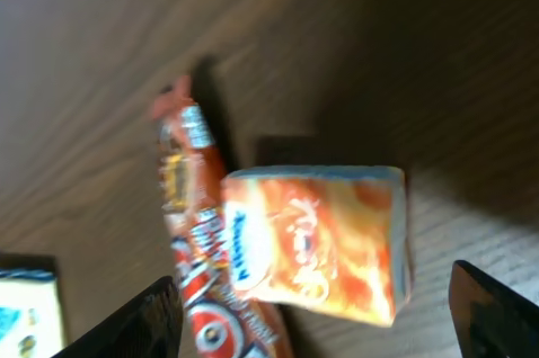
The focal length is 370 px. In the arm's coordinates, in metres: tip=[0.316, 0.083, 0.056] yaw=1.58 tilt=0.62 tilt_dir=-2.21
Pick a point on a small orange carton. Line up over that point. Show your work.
Small orange carton: pixel (319, 238)
Spot straight below the gripper: (357, 262)
Gap right in the picture ≈ -0.015 m
Gap up in the picture ≈ 0.007 m
Picture right, in the arm's axes = (cos(yaw), sin(yaw)) = (cos(1.58), sin(1.58)) = (-0.009, 1.000)
Picture up, in the arm's axes = (-sin(yaw), cos(yaw)) = (-1.000, -0.009)
Move = gap right · picture right + gap up · picture up = -0.015 · (-0.009, 1.000) + 0.007 · (-1.000, -0.009) = (-0.007, -0.015) m
Target = tip + move = (0.316, 0.083) + (-0.007, -0.015) = (0.309, 0.068) m
Distance to move = √((-0.007)² + (-0.015)²) = 0.017 m
Lined up to begin with (within 0.02 m)? 0.017 < 0.02, so yes
